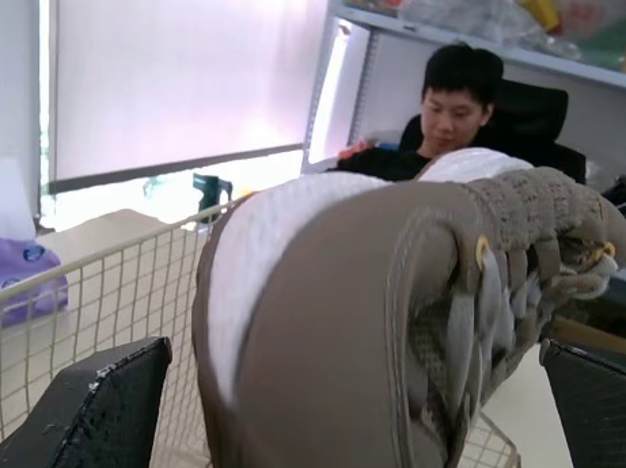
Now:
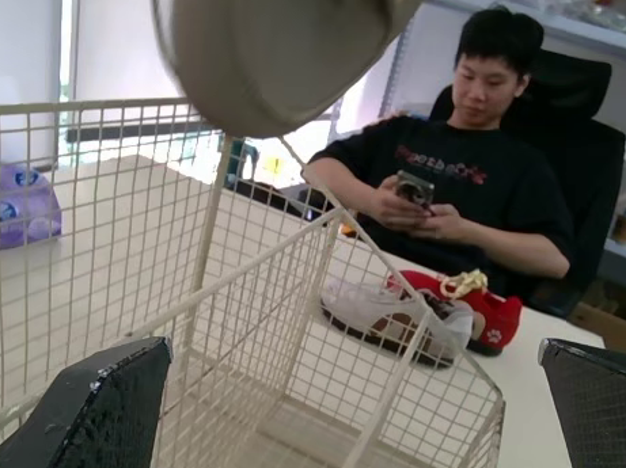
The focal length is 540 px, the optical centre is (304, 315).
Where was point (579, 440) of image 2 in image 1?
on the gripper
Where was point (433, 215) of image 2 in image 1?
hidden
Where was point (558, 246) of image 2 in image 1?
hidden
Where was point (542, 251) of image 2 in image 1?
hidden
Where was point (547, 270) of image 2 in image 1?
hidden
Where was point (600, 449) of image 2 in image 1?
on the gripper
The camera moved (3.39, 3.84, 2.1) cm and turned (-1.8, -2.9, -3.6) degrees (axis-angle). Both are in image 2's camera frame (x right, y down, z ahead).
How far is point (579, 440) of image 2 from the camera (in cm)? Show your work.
Match in image 1: it moves with the camera, so can't triangulate
Estimated depth ≈ 8.6 cm
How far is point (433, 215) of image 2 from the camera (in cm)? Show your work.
Match in image 1: hidden, so can't triangulate
Estimated depth ≈ 109.4 cm
